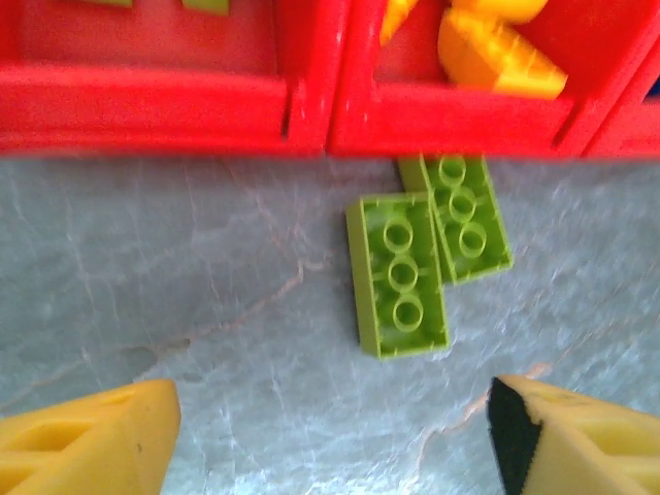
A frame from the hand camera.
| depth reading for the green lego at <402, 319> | 6.6 in |
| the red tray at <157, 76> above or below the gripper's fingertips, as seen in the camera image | above |
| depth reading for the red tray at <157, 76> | 4.8 in |
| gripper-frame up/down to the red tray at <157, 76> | 2.6 in up |
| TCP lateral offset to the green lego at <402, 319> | 1.2 in to the right |
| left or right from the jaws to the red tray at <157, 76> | left |
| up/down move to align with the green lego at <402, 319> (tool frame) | 1.1 in down |
